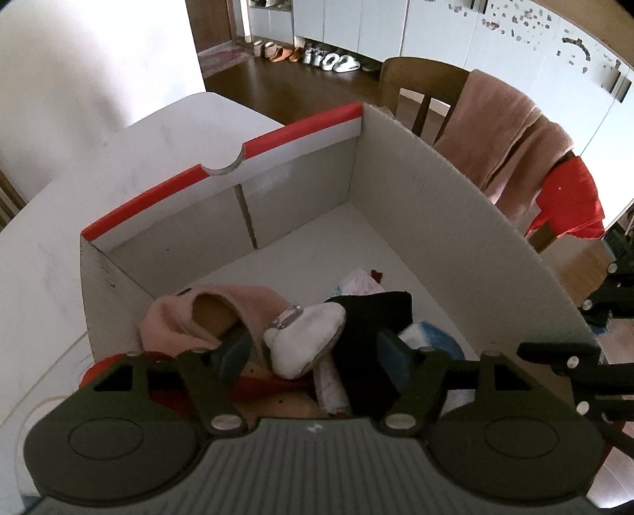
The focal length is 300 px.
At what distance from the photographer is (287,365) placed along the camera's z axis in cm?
15.4

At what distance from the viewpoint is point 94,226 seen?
0.454ft

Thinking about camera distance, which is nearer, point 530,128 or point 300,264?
point 300,264

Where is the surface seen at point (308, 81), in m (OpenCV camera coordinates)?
(-0.041, -1.297, 1.832)

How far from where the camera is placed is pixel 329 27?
66.14 inches

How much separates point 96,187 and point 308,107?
1613 millimetres

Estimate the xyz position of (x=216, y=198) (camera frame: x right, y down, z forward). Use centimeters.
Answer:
(-6.5, -4.4, 18.6)

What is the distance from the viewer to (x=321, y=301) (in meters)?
0.231

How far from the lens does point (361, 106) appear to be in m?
0.185

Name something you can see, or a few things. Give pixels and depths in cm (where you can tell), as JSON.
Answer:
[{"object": "pink slipper", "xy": [206, 313], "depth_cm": 17.8}, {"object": "cardboard box", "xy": [436, 222], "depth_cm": 18.9}, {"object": "black cloth", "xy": [372, 317]}, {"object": "white tabletop", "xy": [118, 158], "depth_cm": 33.0}]

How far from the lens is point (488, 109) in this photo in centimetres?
37.6

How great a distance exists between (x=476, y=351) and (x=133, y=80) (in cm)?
123.9

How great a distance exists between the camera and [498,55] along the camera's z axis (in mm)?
1032

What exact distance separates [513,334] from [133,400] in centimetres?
20.8

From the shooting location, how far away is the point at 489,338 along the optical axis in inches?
7.34

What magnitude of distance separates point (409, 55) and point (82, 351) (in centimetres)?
203.0

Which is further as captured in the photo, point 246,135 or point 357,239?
point 246,135

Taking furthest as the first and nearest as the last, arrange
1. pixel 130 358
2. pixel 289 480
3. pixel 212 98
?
pixel 212 98 > pixel 130 358 > pixel 289 480
